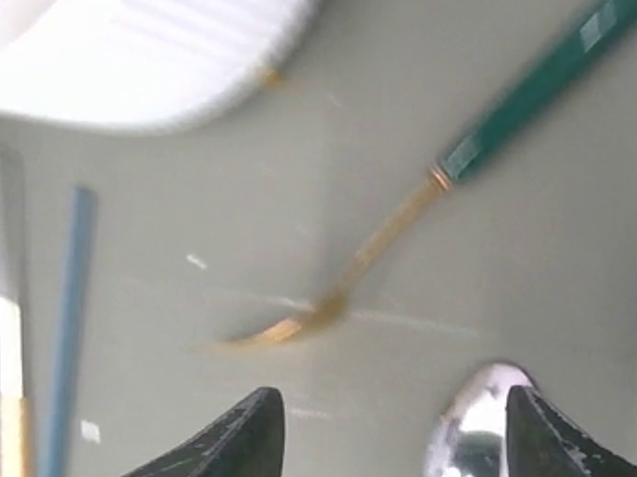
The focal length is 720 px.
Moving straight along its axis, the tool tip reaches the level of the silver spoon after 2.5 cm.
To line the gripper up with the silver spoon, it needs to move 2.1 cm right.
